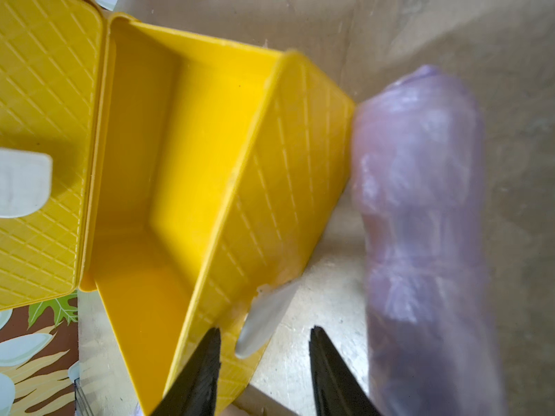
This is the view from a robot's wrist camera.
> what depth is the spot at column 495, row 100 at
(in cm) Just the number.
8.5
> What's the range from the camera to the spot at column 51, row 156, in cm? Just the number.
12.4
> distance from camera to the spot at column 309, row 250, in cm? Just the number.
12.6
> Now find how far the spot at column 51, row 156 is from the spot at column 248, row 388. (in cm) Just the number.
18.6
